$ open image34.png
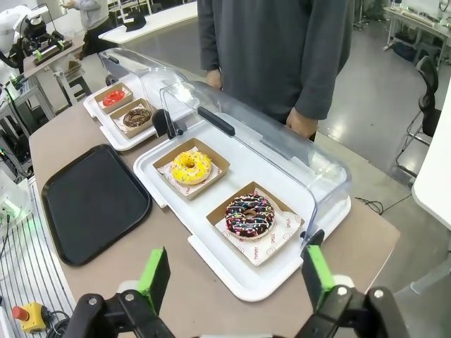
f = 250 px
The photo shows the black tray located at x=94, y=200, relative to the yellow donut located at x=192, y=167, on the left.
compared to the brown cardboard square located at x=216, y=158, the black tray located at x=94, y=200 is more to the left in this shot.
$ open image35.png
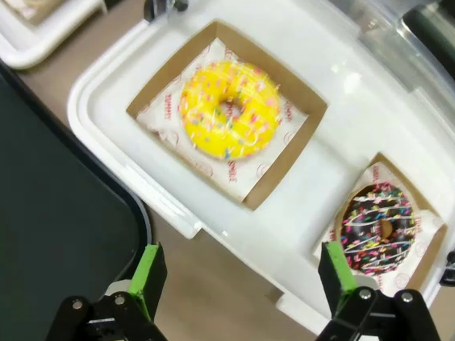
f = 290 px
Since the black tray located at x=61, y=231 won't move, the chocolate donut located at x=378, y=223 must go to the left in the image to meet it.
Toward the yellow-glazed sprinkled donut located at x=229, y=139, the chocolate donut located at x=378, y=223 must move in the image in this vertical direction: up.
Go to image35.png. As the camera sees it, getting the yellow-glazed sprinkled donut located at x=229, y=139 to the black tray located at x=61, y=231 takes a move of 16.3 cm to the left, 8.7 cm down and 0.1 cm forward.
